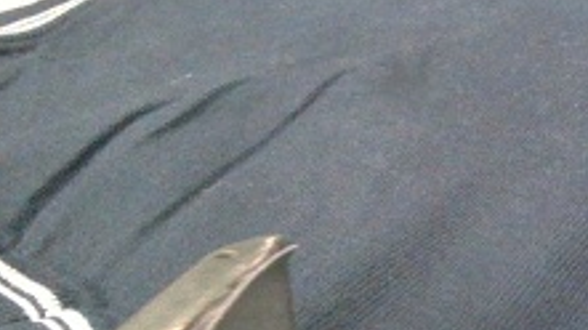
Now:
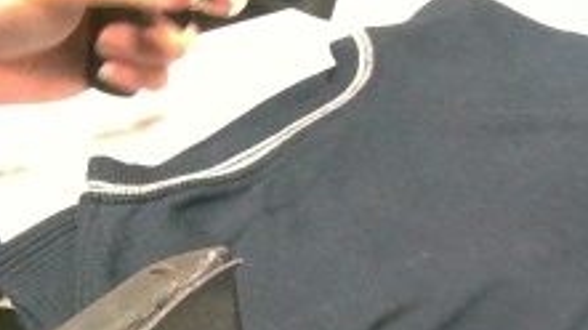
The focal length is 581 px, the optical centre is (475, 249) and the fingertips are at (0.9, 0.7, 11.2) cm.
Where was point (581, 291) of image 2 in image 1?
[314, 81]
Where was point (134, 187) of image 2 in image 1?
out of view
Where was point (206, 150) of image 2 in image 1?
out of view
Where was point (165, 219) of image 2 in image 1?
out of view
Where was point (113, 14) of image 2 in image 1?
out of view
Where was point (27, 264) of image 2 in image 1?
out of view
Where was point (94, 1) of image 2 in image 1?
out of view
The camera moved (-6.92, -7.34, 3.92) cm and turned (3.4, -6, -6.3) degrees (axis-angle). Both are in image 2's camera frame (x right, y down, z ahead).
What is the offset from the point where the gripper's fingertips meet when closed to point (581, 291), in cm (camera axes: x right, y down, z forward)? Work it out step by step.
Same point in image 1: (314, 81)
Lens distortion: small
Without the rotation = (314, 81) rotated by (-3.4, 6, 6.3) degrees = (396, 108)
Shift in x = 396 - 581 = -185 px
Pixels from centre = 396 - 475 = -79 px
Depth = (focal length × move right - pixels from centre × move ahead) / shift = (581 × (-6.92) - (-79) × 3.92) / (-185) = (-4020.52 - (-309.68)) / (-185) = -3710.84 / (-185) = 20.1 cm
Right of the camera = (x - centre x) × depth / focal length = (581 - 475) × 20.1 / 581 = 3.7 cm
Down from the camera = (y - centre y) × depth / focal length = (291 - 249) × 20.1 / 581 = 1.5 cm
From the fingertips = (right, down, depth) - fingertips = (3.7, 1.5, 20.1) - (0.9, 0.7, 11.2) = (2.8, 0.8, 8.9) cm
Between the fingers? no
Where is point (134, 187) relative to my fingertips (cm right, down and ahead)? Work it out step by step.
Same point in image 1: out of view, so can't triangulate
Depth ≈ 23.9 cm
Right of the camera ≈ -14.2 cm
Down from the camera ≈ -2.6 cm
From the fingertips = (right, down, depth) - fingertips = (-14.2, -2.6, 23.9) - (0.9, 0.7, 11.2) = (-15.1, -3.3, 12.7) cm
Between the fingers? no
